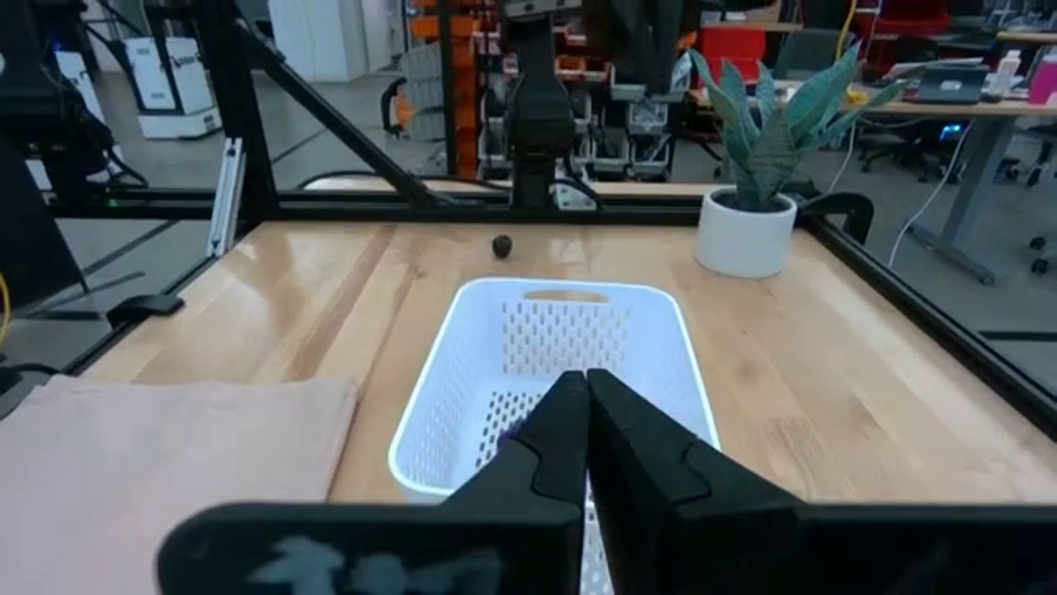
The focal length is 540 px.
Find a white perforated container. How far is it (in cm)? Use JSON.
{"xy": [530, 329], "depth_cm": 40.5}
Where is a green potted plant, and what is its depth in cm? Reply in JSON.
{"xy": [772, 134], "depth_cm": 53.7}
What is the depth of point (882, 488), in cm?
34.2
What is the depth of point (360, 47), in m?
5.404
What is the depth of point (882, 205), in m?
3.788
